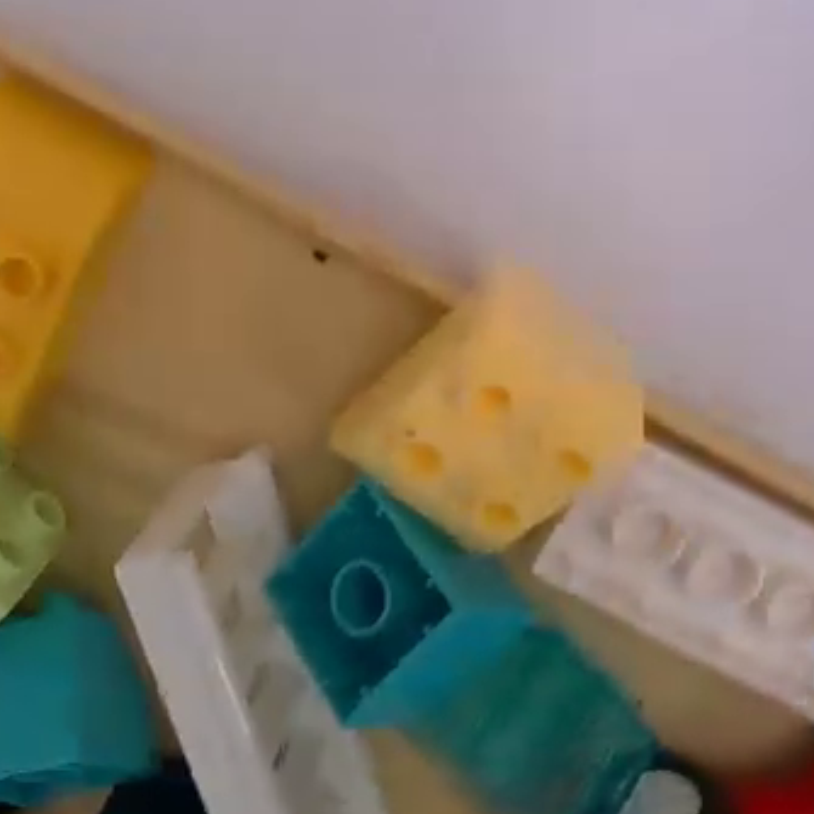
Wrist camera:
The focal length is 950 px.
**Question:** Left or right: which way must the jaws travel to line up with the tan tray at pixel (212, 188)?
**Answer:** left

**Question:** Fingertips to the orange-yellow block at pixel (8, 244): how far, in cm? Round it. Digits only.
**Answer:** 10

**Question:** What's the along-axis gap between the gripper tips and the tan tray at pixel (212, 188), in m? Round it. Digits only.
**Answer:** 0.10

